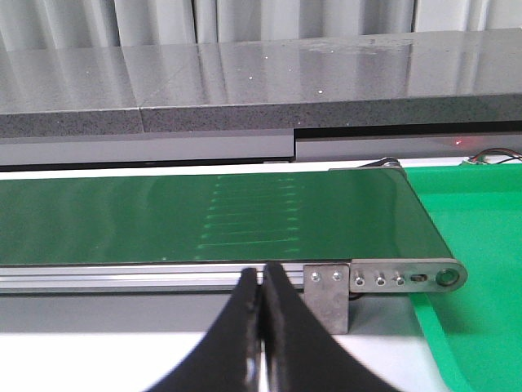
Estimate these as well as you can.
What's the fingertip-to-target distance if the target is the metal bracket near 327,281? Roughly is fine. The gap is 0.19 m.
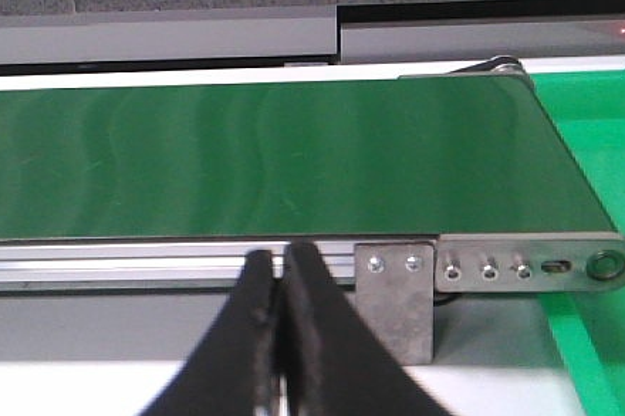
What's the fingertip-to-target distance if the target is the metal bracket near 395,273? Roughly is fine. The gap is 0.19 m.
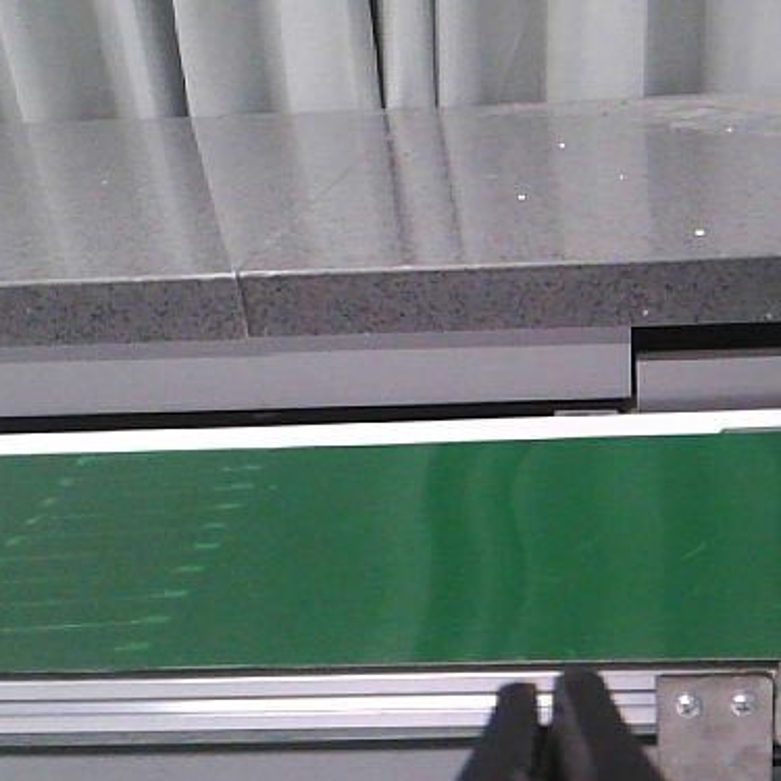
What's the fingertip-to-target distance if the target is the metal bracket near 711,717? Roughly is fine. The gap is 0.19 m.
